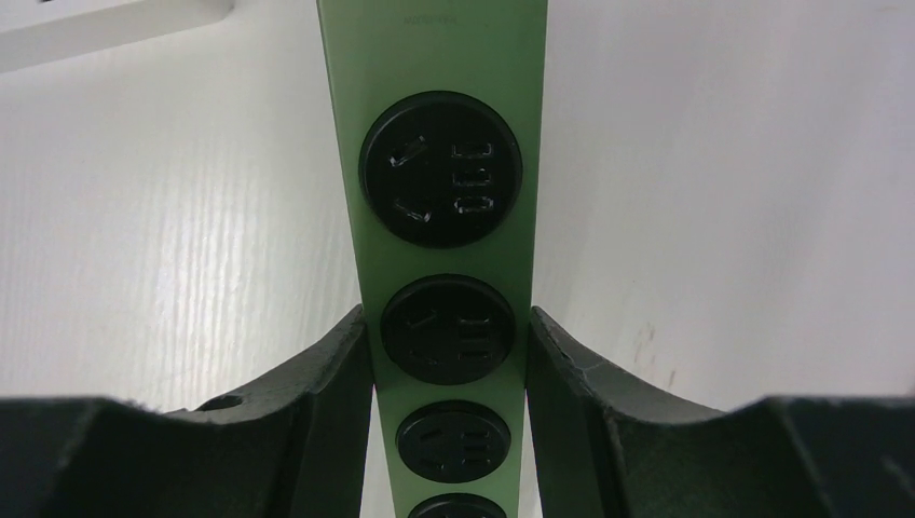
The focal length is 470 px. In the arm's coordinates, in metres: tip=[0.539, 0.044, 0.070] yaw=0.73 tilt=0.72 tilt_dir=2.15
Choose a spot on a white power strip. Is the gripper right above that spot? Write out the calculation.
White power strip: at (52, 29)
Going straight down, the gripper lands at: (450, 313)
Gap right in the image ~ -0.127 m
Gap up in the image ~ 0.091 m
Image right, in the arm's axes = (cos(yaw), sin(yaw)) = (cos(0.73), sin(0.73)) = (0.745, 0.667)
Image up, in the arm's axes = (-sin(yaw), cos(yaw)) = (-0.667, 0.745)
Move = gap right * image right + gap up * image up = -0.127 * (0.745, 0.667) + 0.091 * (-0.667, 0.745) = (-0.155, -0.017) m
New position = tip + move = (0.539, 0.044) + (-0.155, -0.017) = (0.384, 0.027) m
Length of the move = sqrt((-0.155)**2 + (-0.017)**2) = 0.156 m
Lined up (within 0.02 m)? 0.156 >= 0.02, so no
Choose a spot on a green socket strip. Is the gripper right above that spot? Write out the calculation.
Green socket strip: at (455, 49)
Going straight down, the gripper lands at: (450, 313)
Gap right in the image ~ -0.004 m
Gap up in the image ~ 0.069 m
Image right, in the arm's axes = (cos(yaw), sin(yaw)) = (cos(0.73), sin(0.73)) = (0.745, 0.667)
Image up, in the arm's axes = (-sin(yaw), cos(yaw)) = (-0.667, 0.745)
Move = gap right * image right + gap up * image up = -0.004 * (0.745, 0.667) + 0.069 * (-0.667, 0.745) = (-0.049, 0.049) m
New position = tip + move = (0.539, 0.044) + (-0.049, 0.049) = (0.490, 0.093) m
Length of the move = sqrt((-0.049)**2 + 0.049**2) = 0.069 m
Lined up (within 0.02 m)? 0.069 >= 0.02, so no
